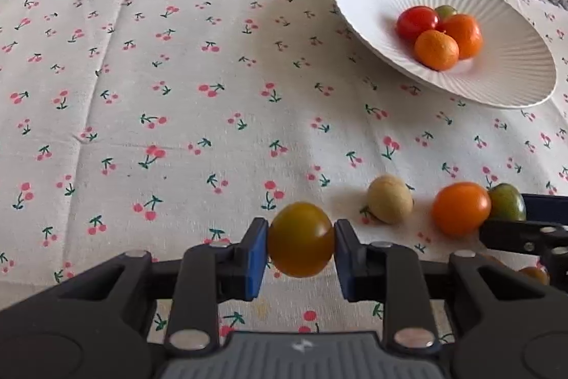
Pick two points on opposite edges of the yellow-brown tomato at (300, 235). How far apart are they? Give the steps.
True span ≈ 2.9 cm
Edge pixels: (300, 202), (300, 278)
Apparent span = 278 - 202 = 76 px
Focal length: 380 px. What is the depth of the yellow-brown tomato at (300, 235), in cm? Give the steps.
Depth = focal length × true span / apparent span = 380 × 2.9 / 76 = 14.5 cm
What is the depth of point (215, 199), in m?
0.211
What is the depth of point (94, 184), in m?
0.203
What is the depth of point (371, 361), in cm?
5.5
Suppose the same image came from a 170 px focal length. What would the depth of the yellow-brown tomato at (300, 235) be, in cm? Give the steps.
Depth = focal length × true span / apparent span = 170 × 2.9 / 76 = 6.5 cm
